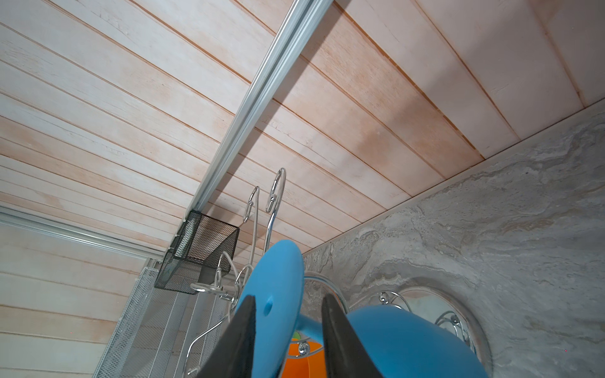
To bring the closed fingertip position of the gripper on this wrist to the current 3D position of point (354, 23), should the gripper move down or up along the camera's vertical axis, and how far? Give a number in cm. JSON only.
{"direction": "up", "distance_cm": 23.6}

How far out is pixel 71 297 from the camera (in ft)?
2.163

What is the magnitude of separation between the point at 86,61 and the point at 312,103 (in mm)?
355

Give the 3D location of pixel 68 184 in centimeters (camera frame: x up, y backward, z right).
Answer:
(0.2, -56.2, -58.2)

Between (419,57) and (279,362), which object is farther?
(419,57)

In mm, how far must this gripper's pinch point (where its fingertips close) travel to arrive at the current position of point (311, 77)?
297

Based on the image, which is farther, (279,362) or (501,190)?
(501,190)

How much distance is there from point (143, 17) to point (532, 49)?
1.603ft

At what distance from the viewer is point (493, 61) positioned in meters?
0.272

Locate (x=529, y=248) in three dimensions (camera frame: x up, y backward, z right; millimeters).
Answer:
(-77, -278, 319)

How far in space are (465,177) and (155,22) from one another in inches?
21.35

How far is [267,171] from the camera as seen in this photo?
1.534ft

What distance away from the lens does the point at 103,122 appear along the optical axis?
1.347 ft

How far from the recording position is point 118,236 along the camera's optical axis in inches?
29.80

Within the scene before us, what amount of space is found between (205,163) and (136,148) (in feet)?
0.481

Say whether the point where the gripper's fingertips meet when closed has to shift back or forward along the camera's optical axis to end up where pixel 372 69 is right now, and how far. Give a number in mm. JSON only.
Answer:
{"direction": "forward", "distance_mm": 200}

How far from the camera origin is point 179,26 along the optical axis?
280mm

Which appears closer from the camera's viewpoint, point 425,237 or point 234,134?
point 234,134

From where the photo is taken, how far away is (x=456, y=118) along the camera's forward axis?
1.087ft

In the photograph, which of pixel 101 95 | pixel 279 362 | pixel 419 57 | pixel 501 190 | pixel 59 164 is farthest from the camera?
pixel 59 164

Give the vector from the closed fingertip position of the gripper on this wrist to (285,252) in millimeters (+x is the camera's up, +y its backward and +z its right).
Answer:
(12, -35, -1)

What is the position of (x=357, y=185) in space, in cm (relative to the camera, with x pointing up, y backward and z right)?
(0.1, -46.6, 15.4)

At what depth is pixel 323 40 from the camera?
0.902 feet

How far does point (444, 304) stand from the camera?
0.314 metres

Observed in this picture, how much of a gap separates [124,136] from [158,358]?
61.6cm

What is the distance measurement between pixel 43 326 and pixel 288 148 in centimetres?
85.4

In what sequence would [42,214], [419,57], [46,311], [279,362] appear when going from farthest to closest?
1. [42,214]
2. [46,311]
3. [419,57]
4. [279,362]
